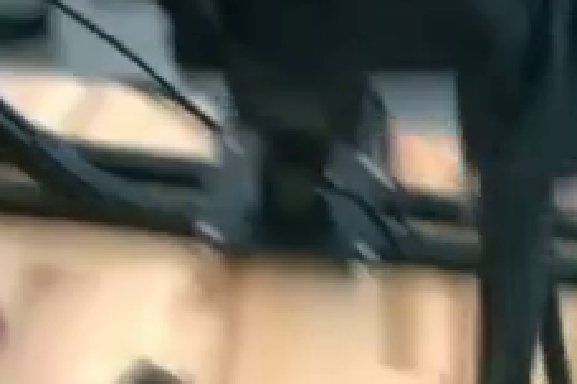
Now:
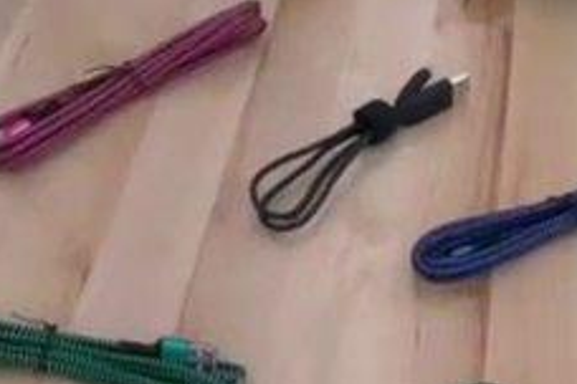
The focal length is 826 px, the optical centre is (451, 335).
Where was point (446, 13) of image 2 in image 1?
[177, 303]
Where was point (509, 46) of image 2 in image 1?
[235, 332]
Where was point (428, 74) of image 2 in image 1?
[152, 364]
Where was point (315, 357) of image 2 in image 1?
out of view
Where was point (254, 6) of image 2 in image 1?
out of view
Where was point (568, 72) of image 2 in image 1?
[287, 354]
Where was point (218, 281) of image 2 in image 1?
out of view
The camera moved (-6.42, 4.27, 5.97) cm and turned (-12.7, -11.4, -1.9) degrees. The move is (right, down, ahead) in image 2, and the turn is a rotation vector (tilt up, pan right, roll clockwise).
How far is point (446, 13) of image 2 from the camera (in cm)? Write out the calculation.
Same point in image 1: (177, 303)
Lens distortion: small
Without the rotation = (177, 303) rotated by (12.7, 11.4, 1.9) degrees = (349, 114)
Shift in y = 114 - 13 = 101 px
Pixels from centre = 114 - 335 = -221 px
Depth = (focal length * move down - pixels from centre * move ahead) / shift = (826 * 4.27 - (-221) * 5.97) / 101 = (3527.02 - (-1319.37)) / 101 = 4846.39 / 101 = 48.0 cm
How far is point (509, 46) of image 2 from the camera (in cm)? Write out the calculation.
Same point in image 1: (235, 332)
Lens distortion: small
Without the rotation = (235, 332) rotated by (12.7, 11.4, 1.9) degrees = (405, 144)
Shift in x = 405 - 509 = -104 px
Pixels from centre = 405 - 451 = -46 px
Depth = (focal length * move right - pixels from centre * move ahead) / shift = (826 * (-6.42) - (-46) * 5.97) / (-104) = (-5302.92 - (-274.62)) / (-104) = -5028.3 / (-104) = 48.3 cm
